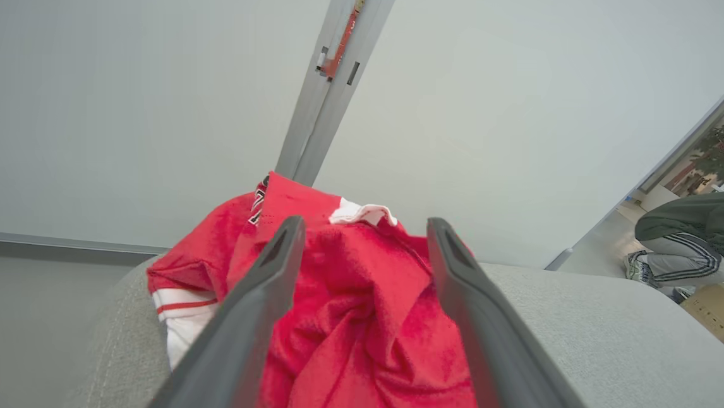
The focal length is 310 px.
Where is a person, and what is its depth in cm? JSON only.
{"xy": [696, 240], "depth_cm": 143.9}
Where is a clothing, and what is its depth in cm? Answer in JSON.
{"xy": [355, 327], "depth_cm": 15.0}
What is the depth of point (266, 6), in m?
0.392
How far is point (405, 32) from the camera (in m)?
0.457
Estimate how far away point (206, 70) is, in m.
0.417
